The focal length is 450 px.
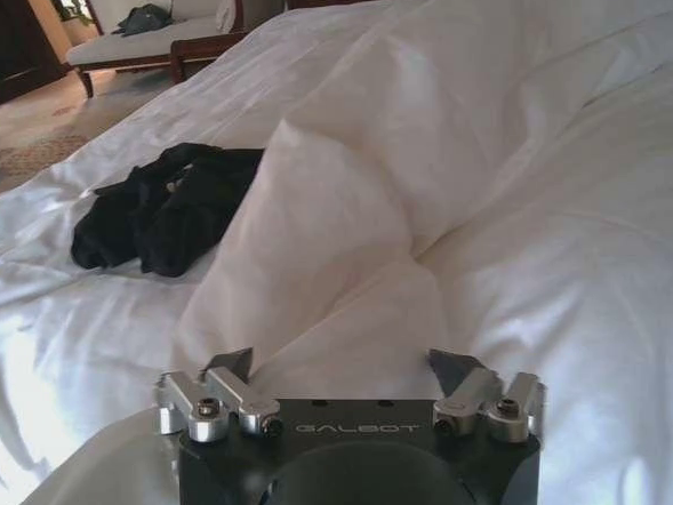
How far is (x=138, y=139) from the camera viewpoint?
0.896 metres

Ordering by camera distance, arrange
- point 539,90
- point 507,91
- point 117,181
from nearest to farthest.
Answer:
1. point 507,91
2. point 539,90
3. point 117,181

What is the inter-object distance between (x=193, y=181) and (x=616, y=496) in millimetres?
520

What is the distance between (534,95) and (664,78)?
0.645 ft

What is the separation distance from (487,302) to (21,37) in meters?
5.358

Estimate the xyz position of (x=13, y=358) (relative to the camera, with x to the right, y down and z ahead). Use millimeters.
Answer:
(-352, 115, 469)

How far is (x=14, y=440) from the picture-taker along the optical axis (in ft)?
1.365

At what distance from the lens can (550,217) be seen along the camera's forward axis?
0.384m

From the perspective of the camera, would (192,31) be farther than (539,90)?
Yes

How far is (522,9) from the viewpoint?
0.464m

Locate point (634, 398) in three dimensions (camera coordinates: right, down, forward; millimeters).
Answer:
(193, 95, 293)

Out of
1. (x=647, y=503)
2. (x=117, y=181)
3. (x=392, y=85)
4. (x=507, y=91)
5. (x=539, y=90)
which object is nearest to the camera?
(x=647, y=503)

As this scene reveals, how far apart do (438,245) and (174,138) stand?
25.41 inches

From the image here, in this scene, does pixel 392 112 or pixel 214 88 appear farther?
pixel 214 88

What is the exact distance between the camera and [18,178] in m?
2.529

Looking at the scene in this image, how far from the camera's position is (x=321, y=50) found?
3.835 ft

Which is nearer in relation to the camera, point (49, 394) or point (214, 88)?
point (49, 394)

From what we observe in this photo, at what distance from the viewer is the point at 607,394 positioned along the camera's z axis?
0.960ft

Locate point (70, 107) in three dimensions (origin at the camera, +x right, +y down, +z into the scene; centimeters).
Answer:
(-216.7, -117.8, 355.4)

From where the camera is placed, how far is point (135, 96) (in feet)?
11.361

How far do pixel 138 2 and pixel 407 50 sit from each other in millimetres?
4346

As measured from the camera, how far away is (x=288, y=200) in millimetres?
267

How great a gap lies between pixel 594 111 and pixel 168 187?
0.507 meters
